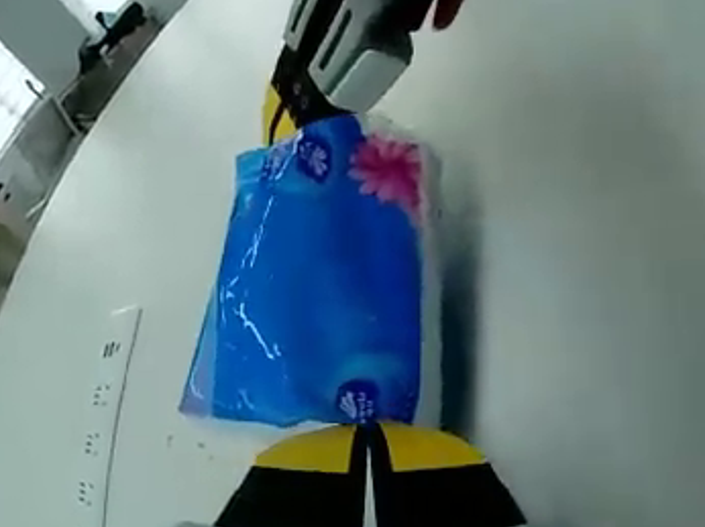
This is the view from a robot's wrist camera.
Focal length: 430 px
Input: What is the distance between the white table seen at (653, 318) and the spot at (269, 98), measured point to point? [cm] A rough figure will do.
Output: Best guess: 20 cm.
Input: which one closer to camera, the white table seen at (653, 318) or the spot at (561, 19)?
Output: The closer one is the white table seen at (653, 318).
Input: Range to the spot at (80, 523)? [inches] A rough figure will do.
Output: About 10 in from the camera.
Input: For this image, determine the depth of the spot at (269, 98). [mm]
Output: Close to 203 mm.
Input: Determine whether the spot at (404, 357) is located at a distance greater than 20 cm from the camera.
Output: No.
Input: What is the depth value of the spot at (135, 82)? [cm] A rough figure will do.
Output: Depth: 91 cm.
